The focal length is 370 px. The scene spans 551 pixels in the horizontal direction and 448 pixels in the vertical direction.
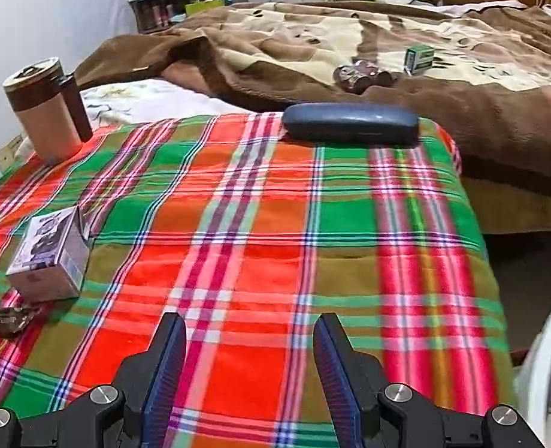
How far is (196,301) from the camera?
23.1cm

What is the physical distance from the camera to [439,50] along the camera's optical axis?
914 millimetres

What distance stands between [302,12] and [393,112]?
1281 millimetres

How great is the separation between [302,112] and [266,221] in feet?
0.524

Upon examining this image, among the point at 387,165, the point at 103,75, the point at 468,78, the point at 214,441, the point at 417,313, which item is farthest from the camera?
the point at 103,75

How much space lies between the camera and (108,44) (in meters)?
0.864

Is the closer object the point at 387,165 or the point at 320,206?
the point at 320,206

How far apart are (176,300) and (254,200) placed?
115 millimetres

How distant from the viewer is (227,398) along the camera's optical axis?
0.178 meters

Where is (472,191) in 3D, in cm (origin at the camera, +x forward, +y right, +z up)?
(59.2, 35.5, 6.0)

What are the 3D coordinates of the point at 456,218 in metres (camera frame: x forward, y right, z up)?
(0.264, 0.141, 0.005)

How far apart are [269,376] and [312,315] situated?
46 millimetres

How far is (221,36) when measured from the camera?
944mm

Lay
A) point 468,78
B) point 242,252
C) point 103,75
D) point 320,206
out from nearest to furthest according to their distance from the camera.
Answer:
point 242,252 → point 320,206 → point 468,78 → point 103,75

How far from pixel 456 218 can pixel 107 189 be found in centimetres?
33.3

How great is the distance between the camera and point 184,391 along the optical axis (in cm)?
18.2

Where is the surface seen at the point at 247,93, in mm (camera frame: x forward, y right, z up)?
(628, -48, 233)

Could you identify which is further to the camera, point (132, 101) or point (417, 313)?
point (132, 101)

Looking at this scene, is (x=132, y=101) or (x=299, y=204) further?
(x=132, y=101)

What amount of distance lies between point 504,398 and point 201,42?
2.941 ft

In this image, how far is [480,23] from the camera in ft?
3.975

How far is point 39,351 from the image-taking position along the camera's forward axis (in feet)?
0.669

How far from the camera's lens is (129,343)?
0.685 feet
